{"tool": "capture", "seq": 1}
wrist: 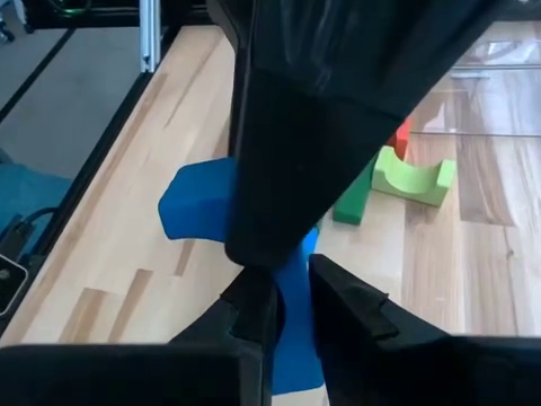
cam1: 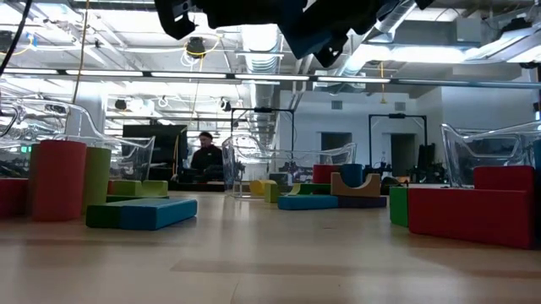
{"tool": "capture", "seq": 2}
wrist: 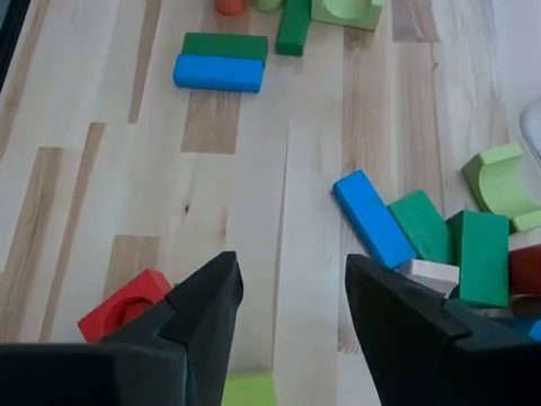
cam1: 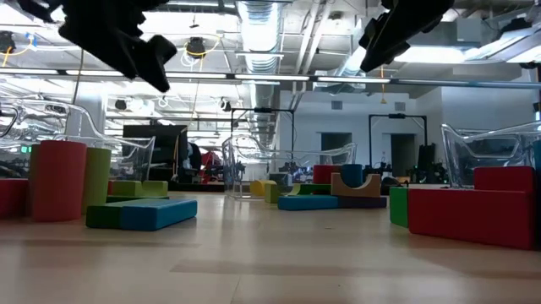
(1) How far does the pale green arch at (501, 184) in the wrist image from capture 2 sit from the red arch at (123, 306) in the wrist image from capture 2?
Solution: Roughly 28.4 cm.
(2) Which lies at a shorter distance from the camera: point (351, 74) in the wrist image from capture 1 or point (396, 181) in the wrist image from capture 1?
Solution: Point (351, 74) in the wrist image from capture 1.
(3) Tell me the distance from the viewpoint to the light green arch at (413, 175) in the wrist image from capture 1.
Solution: Roughly 32.3 cm.
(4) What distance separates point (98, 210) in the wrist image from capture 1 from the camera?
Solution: Roughly 36.6 cm.
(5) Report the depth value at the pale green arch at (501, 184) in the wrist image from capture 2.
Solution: Roughly 26.8 cm.
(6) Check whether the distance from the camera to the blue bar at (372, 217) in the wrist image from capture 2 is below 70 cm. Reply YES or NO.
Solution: YES.
